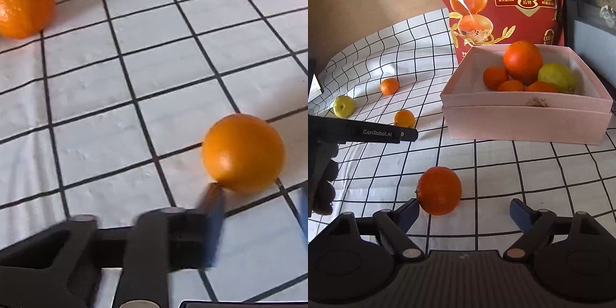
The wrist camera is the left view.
Report the depth value at the loose mandarin at (19,3).
(A) 0.233 meters (B) 0.511 meters

A

Can you tell if the small orange at (243,153) is more than 0.37 meters away from the camera?
(A) No (B) Yes

A

What's the distance between pixel (67,236) and the loose mandarin at (19,3)?
(A) 0.296 meters (B) 0.186 meters

B

